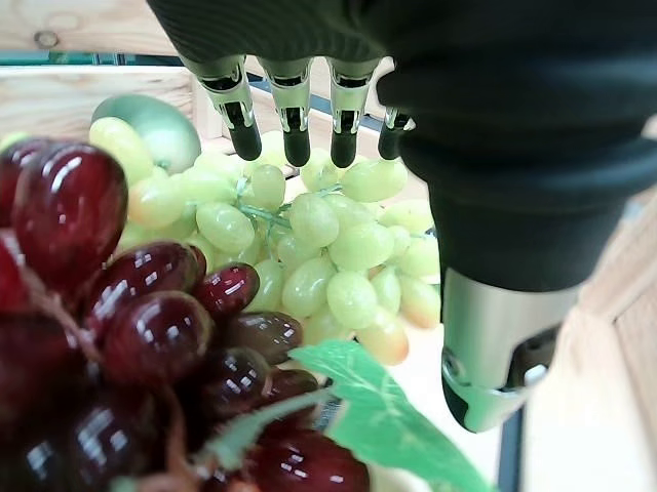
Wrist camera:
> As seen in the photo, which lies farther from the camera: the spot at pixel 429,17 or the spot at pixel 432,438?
The spot at pixel 432,438
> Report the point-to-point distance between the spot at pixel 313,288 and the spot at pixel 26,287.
0.091 m
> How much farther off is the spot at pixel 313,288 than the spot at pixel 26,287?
0.057 m
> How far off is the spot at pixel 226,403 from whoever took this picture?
0.090 m
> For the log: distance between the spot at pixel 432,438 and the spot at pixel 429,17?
0.102 m
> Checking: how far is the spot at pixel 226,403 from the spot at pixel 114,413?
0.026 m
